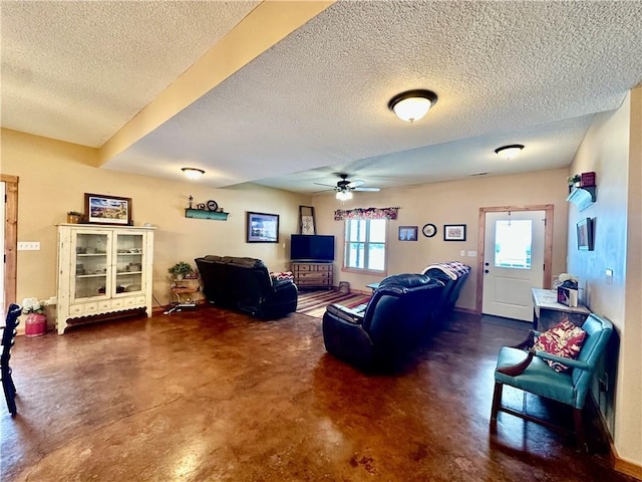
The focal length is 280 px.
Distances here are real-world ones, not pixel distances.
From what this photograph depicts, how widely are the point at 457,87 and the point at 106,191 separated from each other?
5.15 metres

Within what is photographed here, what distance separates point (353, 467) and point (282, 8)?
264cm

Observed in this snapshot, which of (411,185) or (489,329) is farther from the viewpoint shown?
(411,185)

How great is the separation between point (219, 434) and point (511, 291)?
16.9 ft

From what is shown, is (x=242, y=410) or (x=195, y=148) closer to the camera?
(x=242, y=410)

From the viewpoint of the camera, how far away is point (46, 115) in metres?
3.23

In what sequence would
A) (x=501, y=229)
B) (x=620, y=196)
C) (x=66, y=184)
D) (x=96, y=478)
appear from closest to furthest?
(x=96, y=478)
(x=620, y=196)
(x=66, y=184)
(x=501, y=229)

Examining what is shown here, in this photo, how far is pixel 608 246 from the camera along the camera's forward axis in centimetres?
214

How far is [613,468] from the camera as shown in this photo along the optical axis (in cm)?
172

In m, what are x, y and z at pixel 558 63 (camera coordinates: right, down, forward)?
(1.39, -1.04, 1.64)

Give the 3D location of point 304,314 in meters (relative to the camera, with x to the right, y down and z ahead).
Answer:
(-0.30, 1.32, 5.01)

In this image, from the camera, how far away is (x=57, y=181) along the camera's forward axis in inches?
161

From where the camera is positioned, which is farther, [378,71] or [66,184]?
[66,184]

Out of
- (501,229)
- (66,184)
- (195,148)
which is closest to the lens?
(195,148)

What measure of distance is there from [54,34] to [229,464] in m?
3.06

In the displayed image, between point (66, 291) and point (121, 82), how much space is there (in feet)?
10.1

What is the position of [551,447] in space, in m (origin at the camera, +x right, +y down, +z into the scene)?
(1.56, 1.39, 1.89)

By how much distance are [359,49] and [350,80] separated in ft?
1.05

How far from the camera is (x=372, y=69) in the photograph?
1759 millimetres

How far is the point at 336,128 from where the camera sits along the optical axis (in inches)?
106

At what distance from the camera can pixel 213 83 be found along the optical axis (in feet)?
6.61

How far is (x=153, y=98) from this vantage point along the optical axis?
2.76 m

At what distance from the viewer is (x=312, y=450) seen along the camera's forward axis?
5.97 feet
